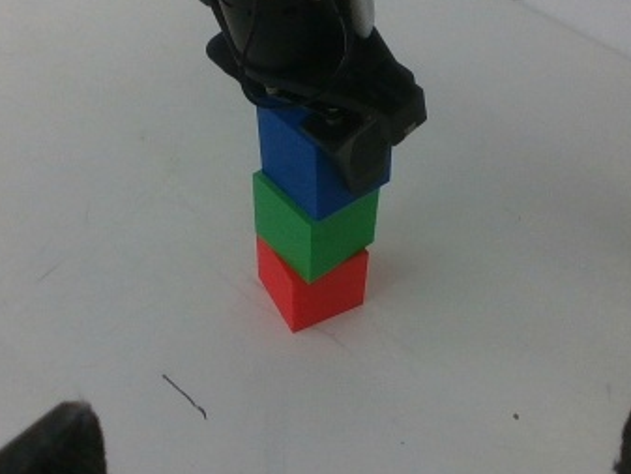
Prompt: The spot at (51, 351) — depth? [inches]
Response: 19.8 in

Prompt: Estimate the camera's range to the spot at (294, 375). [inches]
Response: 19.6 in

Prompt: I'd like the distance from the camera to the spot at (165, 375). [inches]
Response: 19.5 in

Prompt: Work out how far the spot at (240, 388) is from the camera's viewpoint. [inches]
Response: 19.3 in

